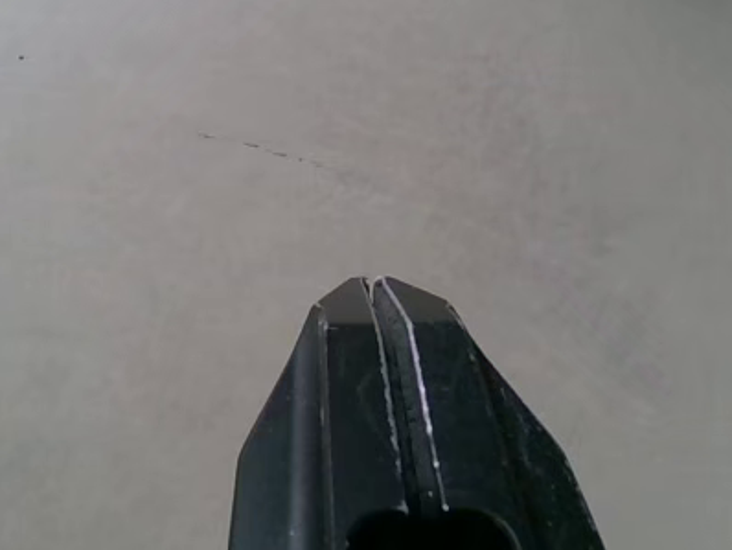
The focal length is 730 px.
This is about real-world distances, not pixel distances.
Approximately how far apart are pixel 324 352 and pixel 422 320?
0.011 metres

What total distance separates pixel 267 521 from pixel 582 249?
0.129 m

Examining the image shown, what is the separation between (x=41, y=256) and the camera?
0.142 metres

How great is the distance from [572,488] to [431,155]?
0.395ft

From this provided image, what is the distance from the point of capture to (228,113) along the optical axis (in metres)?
0.173

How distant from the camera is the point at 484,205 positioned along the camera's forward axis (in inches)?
6.80

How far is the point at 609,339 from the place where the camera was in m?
0.162

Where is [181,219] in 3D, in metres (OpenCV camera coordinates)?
(-0.040, -0.012, 0.153)

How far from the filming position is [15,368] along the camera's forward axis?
0.420ft

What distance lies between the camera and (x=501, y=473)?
0.063m

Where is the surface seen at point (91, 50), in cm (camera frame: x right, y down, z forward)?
(-7.0, -5.7, 17.8)

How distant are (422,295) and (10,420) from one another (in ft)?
0.268

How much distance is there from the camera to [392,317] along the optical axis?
0.257 feet

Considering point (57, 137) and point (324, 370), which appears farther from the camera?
point (57, 137)

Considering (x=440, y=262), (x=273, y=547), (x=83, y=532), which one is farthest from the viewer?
(x=440, y=262)

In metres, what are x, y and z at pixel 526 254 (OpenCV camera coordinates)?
(0.036, -0.005, 0.168)

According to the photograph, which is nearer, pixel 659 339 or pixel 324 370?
pixel 324 370

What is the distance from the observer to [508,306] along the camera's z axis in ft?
0.521

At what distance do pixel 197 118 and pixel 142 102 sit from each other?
0.014 meters

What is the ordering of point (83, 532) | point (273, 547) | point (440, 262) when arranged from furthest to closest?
point (440, 262), point (83, 532), point (273, 547)

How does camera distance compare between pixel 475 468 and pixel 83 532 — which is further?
pixel 83 532

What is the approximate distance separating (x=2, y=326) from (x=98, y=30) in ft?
0.292

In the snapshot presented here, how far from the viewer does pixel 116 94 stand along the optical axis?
171 mm
